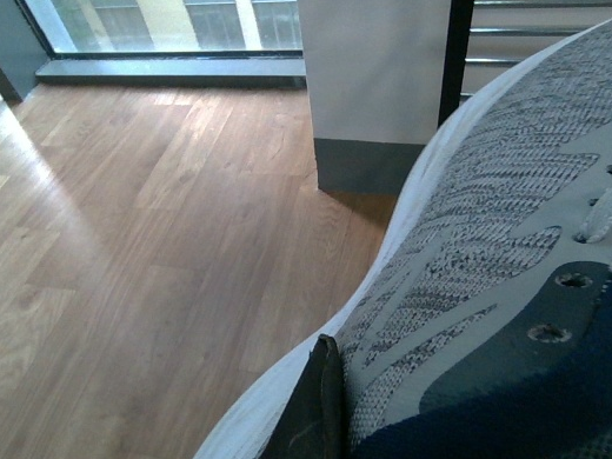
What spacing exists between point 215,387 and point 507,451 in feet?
1.975

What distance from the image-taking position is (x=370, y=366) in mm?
81

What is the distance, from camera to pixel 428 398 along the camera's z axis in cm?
6.4

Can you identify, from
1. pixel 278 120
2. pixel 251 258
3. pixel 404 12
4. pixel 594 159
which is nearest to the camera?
pixel 594 159

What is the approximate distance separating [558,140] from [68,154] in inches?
44.31

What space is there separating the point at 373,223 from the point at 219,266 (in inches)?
10.37

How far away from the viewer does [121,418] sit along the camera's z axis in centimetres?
60.4

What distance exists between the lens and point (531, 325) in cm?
6.6

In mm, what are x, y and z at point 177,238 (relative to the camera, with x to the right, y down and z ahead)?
(-227, 16, 823)

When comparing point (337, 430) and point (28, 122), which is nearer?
point (337, 430)

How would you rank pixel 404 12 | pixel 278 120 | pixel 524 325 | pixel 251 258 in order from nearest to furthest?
pixel 524 325 < pixel 404 12 < pixel 251 258 < pixel 278 120

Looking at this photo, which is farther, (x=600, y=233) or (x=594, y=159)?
(x=594, y=159)

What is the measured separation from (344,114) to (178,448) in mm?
511

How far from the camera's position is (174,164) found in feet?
3.198

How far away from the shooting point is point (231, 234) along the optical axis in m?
0.809

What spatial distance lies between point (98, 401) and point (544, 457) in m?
0.680

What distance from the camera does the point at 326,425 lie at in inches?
2.76

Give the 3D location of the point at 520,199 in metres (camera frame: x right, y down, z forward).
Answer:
(0.046, -0.006, 0.100)

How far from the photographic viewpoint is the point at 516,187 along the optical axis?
10.4 cm

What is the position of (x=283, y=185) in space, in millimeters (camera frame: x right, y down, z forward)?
(-43, -82, 882)

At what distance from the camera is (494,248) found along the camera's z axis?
0.297ft

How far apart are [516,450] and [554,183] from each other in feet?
0.202

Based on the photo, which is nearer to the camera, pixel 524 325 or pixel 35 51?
pixel 524 325
